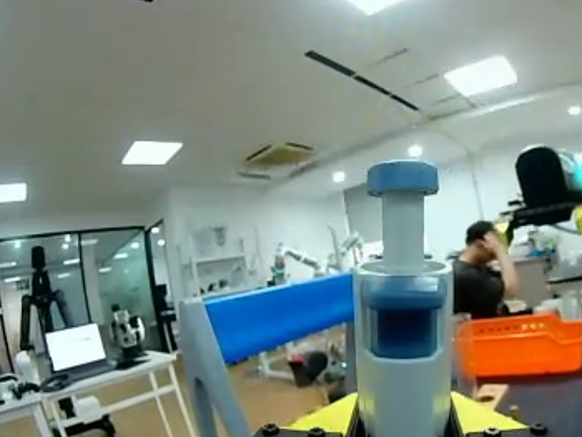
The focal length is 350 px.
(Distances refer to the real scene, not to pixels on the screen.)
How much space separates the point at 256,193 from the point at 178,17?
4.023m

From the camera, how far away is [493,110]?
3.458m

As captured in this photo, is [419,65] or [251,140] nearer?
[419,65]

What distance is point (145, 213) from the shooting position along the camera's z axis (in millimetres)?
5919

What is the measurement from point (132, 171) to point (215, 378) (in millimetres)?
4476

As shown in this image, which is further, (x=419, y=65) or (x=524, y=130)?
(x=524, y=130)

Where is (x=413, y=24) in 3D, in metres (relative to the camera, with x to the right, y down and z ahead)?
(0.766, -1.453, 2.200)

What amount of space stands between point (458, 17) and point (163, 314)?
5809 mm

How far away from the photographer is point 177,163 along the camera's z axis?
4.327m

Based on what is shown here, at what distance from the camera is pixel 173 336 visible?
5.734 meters

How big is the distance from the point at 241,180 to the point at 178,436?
149.06 inches

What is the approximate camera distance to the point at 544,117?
11.895 feet

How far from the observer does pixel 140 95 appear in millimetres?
2707

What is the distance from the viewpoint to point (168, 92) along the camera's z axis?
2773mm

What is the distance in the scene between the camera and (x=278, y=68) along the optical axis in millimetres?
2729

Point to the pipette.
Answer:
(401, 431)

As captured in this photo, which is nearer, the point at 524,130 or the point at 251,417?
the point at 251,417

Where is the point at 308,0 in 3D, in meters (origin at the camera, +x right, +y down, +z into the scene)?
(0.000, -1.386, 1.962)
